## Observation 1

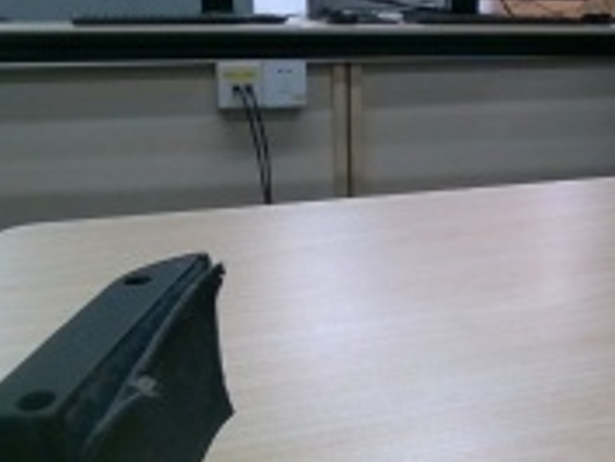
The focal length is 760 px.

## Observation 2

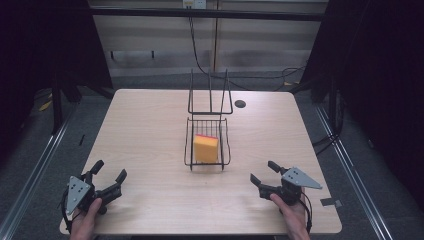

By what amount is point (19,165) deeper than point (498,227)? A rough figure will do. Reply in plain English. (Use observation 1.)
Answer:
Looks like 888 mm.
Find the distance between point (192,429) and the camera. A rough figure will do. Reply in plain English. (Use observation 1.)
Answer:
Point (192,429) sits about 83 mm away.
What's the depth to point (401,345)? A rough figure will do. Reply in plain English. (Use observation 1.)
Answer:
Depth: 312 mm.
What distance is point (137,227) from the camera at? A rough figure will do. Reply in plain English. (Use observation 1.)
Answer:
Estimated at 497 mm.
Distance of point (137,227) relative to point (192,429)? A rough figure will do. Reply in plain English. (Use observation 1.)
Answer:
425 mm or so.
